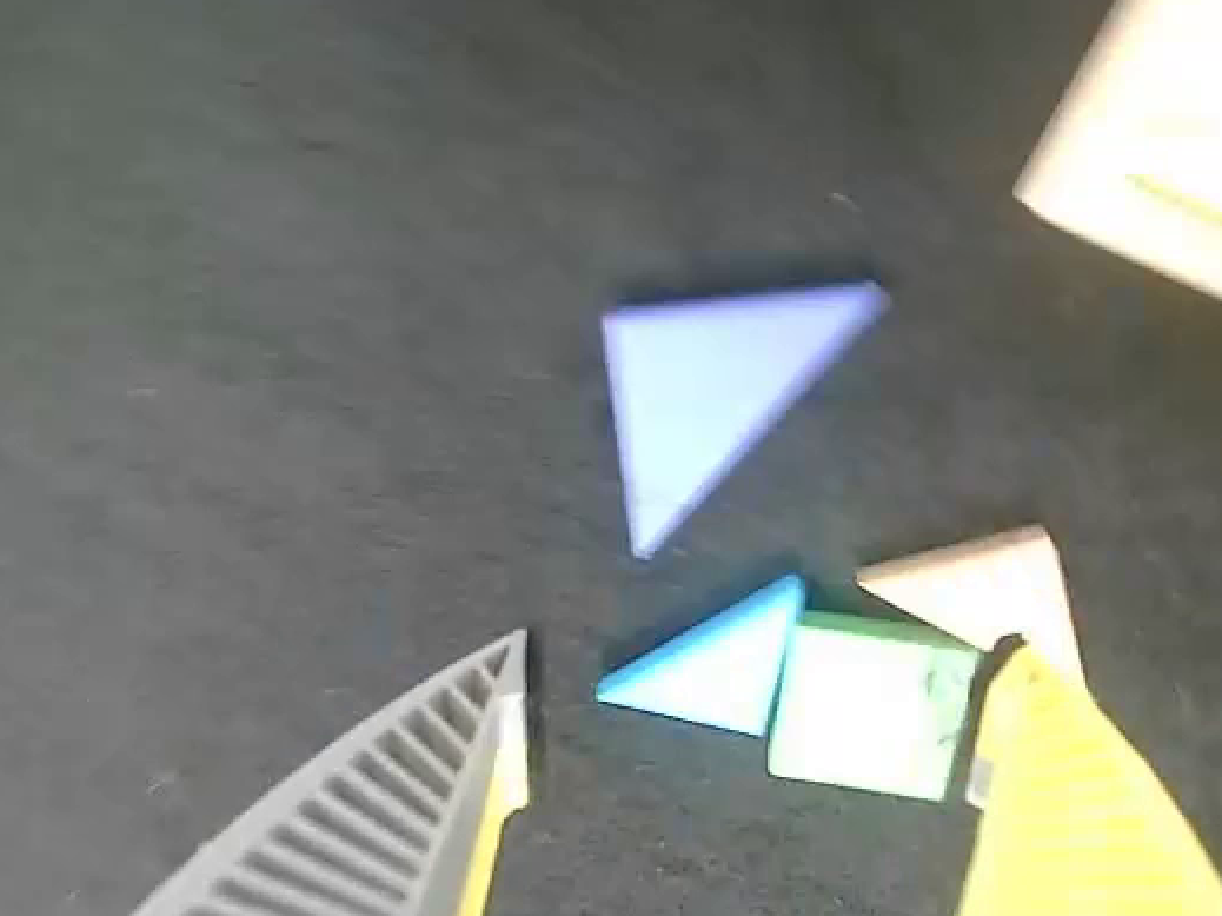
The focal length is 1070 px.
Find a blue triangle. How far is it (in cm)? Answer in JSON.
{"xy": [709, 662], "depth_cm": 21.3}
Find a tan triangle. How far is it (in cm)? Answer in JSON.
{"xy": [983, 592], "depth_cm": 20.1}
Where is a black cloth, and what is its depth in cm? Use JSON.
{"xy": [220, 231], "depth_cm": 20.2}
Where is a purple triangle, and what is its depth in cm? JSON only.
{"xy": [712, 382], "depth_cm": 19.8}
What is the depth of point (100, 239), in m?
0.20
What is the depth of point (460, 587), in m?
0.22
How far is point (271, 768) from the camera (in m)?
0.24
